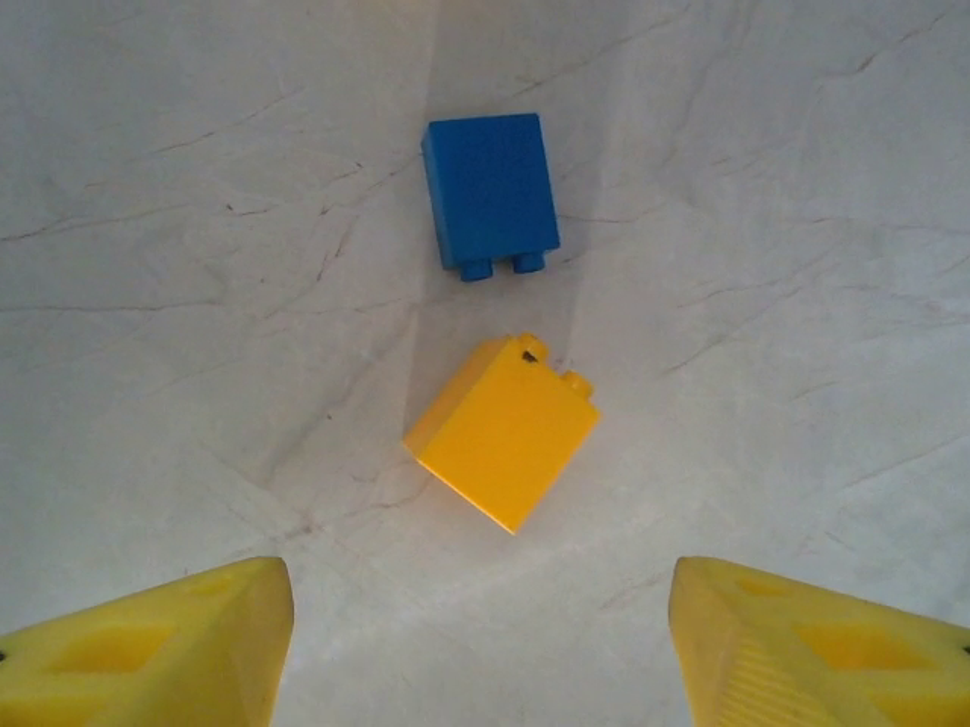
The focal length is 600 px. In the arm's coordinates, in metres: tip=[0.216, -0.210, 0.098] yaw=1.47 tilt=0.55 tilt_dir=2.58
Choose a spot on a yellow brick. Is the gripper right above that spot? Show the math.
Yellow brick: pixel (503, 432)
Spot straight below the gripper: (404, 496)
Gap right in the image ≈ 0.020 m
Gap up in the image ≈ 0.020 m
Image right, in the arm's axes = (cos(yaw), sin(yaw)) = (cos(1.47), sin(1.47)) = (0.101, 0.995)
Image up, in the arm's axes = (-sin(yaw), cos(yaw)) = (-0.995, 0.101)
Move = gap right × image right + gap up × image up = 0.020 × (0.101, 0.995) + 0.020 × (-0.995, 0.101) = (-0.018, 0.022) m
New position = tip + move = (0.216, -0.210) + (-0.018, 0.022) = (0.198, -0.188) m
Length of the move = √((-0.018)² + 0.022²) = 0.028 m
Lined up (within 0.02 m)? 0.028 ≥ 0.02, so no
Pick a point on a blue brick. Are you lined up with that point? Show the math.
Blue brick: pixel (488, 190)
Spot straight below the gripper: (404, 496)
Gap right in the image ≈ 0.021 m
Gap up in the image ≈ 0.085 m
Image right, in the arm's axes = (cos(yaw), sin(yaw)) = (cos(1.47), sin(1.47)) = (0.101, 0.995)
Image up, in the arm's axes = (-sin(yaw), cos(yaw)) = (-0.995, 0.101)
Move = gap right × image right + gap up × image up = 0.021 × (0.101, 0.995) + 0.085 × (-0.995, 0.101) = (-0.082, 0.029) m
New position = tip + move = (0.216, -0.210) + (-0.082, 0.029) = (0.134, -0.181) m
Length of the move = √((-0.082)² + 0.029²) = 0.087 m
Lined up (within 0.02 m)? 0.087 ≥ 0.02, so no
